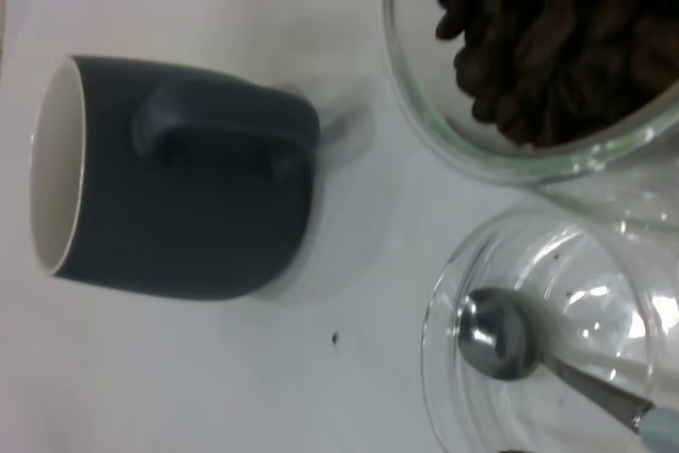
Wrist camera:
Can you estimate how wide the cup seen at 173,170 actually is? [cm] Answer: 11.1 cm.
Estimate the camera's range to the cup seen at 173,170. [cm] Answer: 25.4 cm.
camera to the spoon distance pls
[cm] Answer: 20.5 cm.
